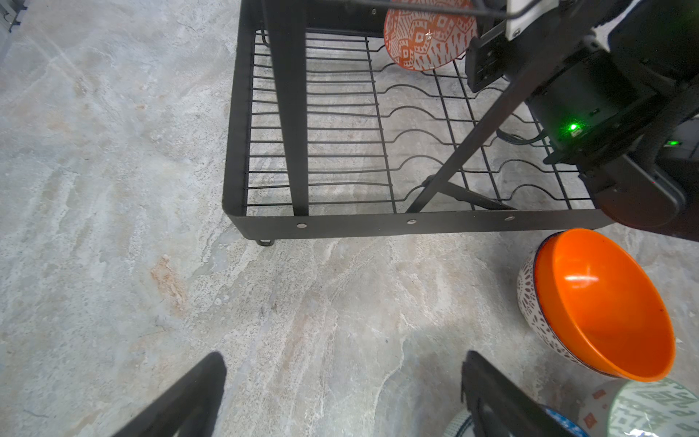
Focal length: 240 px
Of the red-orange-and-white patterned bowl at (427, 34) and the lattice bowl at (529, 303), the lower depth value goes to the lattice bowl.
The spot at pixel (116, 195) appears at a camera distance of 0.248 m.
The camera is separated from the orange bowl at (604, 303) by 0.233 m.
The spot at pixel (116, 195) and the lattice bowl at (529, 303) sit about 0.406 m from each other.
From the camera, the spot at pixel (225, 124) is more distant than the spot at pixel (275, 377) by 0.079 m.
